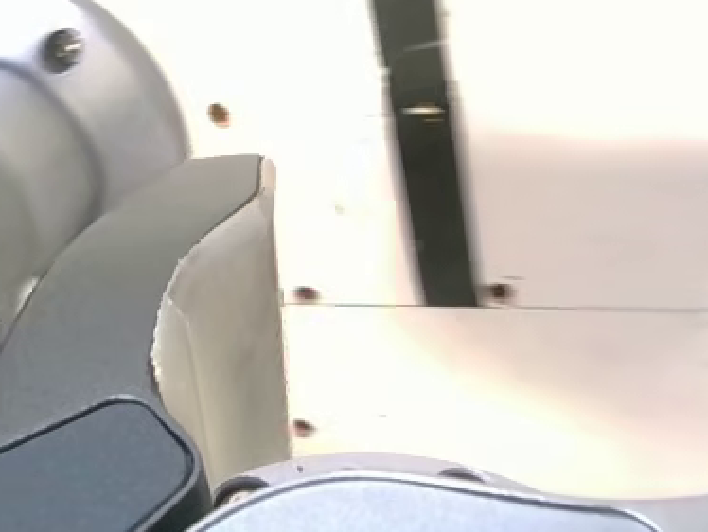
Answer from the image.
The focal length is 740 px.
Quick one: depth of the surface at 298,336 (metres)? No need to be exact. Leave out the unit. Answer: 0.27
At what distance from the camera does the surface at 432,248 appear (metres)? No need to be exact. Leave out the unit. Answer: 0.24
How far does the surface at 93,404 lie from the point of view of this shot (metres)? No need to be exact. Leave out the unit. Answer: 0.07
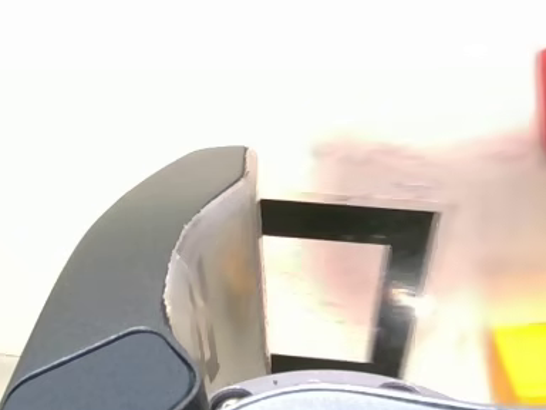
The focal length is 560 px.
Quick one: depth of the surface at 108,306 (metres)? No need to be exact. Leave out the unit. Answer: 0.08
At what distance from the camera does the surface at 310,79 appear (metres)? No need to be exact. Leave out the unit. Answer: 0.21
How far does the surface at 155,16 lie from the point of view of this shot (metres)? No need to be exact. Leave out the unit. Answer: 0.20
